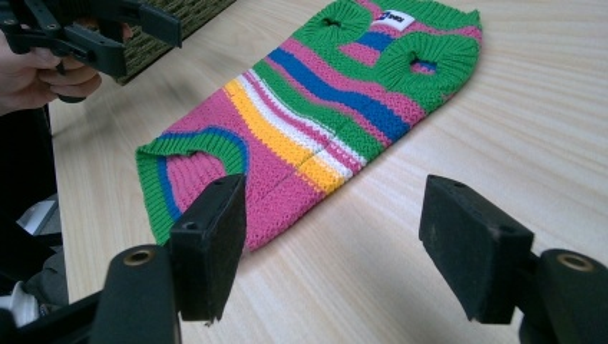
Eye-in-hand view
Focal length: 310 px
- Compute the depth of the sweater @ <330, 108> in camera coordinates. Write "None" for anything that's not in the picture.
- 0.206 meters
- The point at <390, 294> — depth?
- 0.141 meters
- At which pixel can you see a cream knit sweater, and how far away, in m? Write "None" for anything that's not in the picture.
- None
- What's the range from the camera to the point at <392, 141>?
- 0.182 meters
